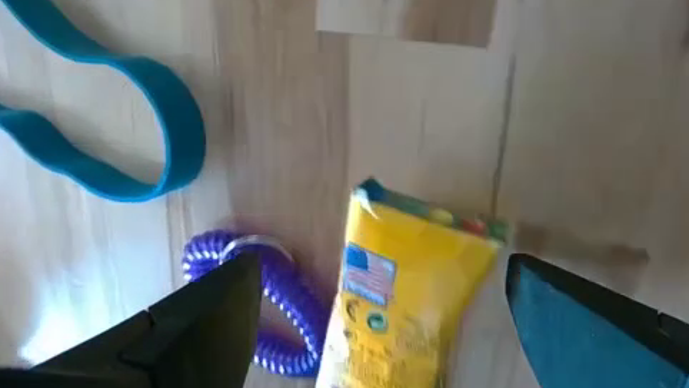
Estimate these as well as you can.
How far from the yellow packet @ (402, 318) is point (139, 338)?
6.2 cm

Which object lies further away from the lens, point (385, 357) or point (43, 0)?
Point (43, 0)

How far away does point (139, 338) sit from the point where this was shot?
6.6 cm

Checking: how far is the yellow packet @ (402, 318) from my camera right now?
11.0 cm

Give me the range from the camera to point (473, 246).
10.0 cm

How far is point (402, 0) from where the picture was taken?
11.0 cm

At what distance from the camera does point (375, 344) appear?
11.5 cm

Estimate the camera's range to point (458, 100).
11.1 cm

